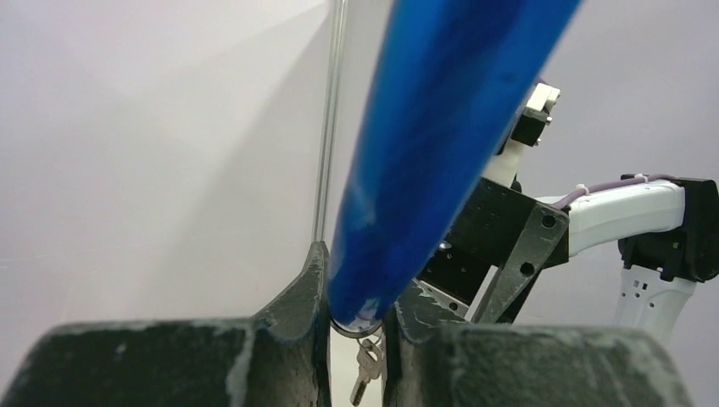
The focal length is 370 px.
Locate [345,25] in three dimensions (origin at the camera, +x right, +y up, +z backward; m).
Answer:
(-0.057, 0.522, -1.059)

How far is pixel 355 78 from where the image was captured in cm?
105.8

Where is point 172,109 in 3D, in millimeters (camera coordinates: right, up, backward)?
(-372, 184, -703)

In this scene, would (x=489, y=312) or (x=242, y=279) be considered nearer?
(x=489, y=312)

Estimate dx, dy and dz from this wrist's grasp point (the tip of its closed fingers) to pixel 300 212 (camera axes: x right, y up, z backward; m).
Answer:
(-0.183, -0.003, -0.901)

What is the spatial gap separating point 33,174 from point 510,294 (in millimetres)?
679

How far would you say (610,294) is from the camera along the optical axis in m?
0.734

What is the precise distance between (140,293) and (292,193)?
441 mm

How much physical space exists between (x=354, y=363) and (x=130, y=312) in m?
0.459

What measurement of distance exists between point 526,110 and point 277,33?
81.4cm

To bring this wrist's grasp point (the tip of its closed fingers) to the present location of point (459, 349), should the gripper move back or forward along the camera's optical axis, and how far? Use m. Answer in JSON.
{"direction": "back", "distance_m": 0.114}

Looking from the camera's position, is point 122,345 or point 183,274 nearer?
point 122,345

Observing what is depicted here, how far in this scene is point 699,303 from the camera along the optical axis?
0.662 m

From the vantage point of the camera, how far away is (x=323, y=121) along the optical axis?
1.077 metres

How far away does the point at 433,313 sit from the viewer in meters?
0.081

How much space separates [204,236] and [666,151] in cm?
93.2

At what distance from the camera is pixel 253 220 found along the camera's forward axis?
914mm

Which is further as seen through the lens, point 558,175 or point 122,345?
point 558,175

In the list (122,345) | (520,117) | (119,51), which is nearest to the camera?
(122,345)

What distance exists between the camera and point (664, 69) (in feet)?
2.161

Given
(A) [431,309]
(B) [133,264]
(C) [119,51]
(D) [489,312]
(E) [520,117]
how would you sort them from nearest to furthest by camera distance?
(A) [431,309] < (D) [489,312] < (E) [520,117] < (C) [119,51] < (B) [133,264]

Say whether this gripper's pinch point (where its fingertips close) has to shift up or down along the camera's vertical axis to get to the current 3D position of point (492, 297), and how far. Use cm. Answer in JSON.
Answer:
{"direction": "down", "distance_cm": 3.3}

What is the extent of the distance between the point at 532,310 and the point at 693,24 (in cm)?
61.2

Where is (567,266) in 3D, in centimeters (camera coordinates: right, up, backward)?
(42.8, -13.1, -77.0)

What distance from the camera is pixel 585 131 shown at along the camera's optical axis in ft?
2.395

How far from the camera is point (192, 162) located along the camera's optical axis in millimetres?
753

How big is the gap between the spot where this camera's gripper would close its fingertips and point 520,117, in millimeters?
143
